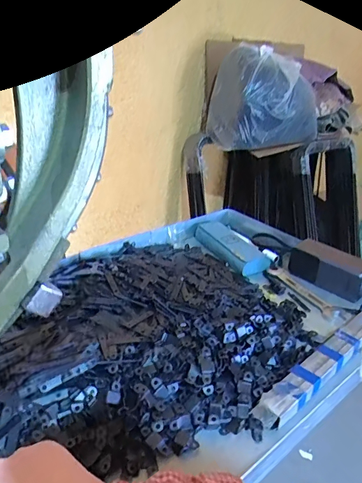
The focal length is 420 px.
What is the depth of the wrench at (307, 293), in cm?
67.9
